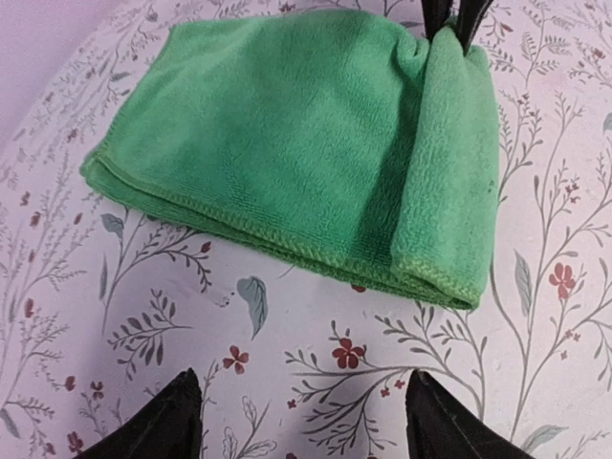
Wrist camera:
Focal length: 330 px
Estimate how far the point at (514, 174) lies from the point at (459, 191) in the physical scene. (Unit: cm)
6.1 centimeters

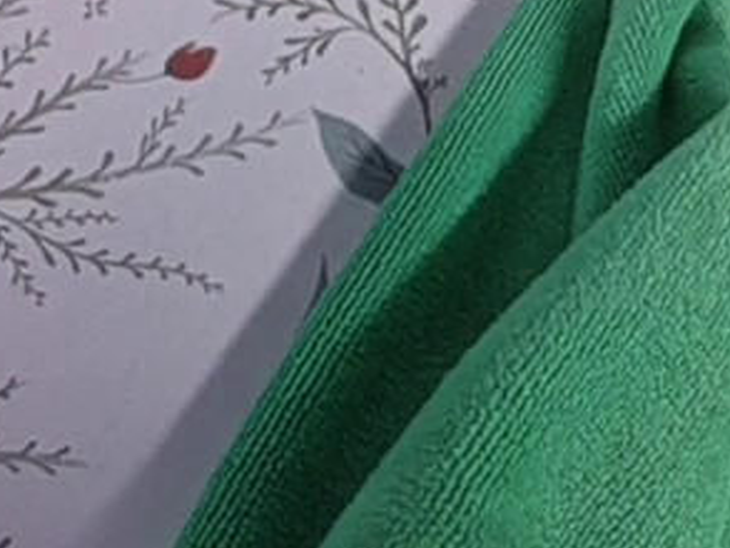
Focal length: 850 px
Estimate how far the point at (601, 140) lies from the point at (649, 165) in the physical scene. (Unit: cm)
1.0 centimeters

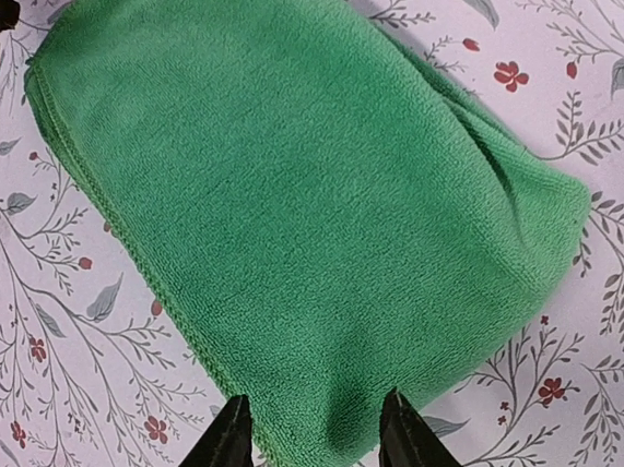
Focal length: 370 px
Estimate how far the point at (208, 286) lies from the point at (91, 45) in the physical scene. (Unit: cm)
14.6 centimeters

